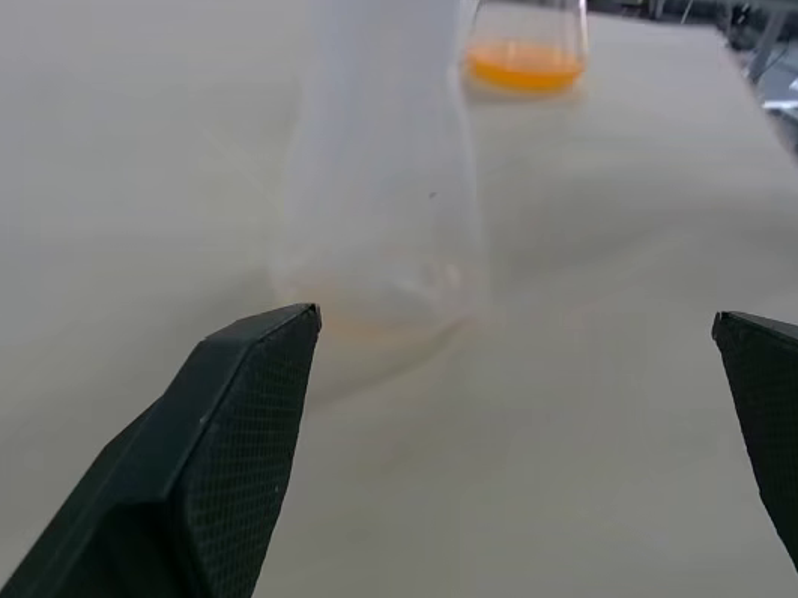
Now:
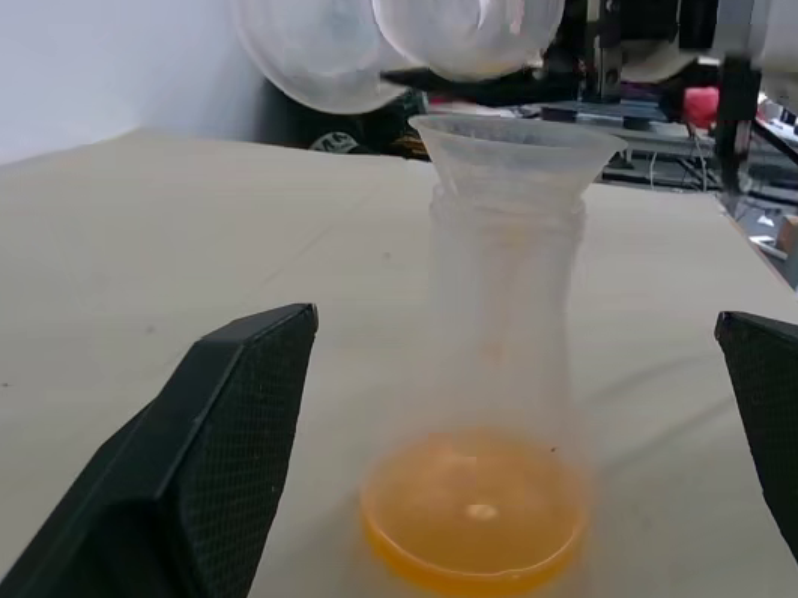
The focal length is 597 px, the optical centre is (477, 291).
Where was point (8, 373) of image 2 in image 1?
out of view
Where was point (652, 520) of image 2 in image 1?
[651, 341]
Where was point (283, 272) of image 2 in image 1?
[277, 96]
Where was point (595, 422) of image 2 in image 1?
[600, 251]
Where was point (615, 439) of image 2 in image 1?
[619, 267]
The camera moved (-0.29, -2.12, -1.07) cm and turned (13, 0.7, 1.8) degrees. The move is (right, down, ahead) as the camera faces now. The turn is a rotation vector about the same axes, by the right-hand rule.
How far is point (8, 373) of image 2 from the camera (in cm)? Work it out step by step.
Match in image 1: out of view, so can't triangulate
Depth ≈ 28.5 cm
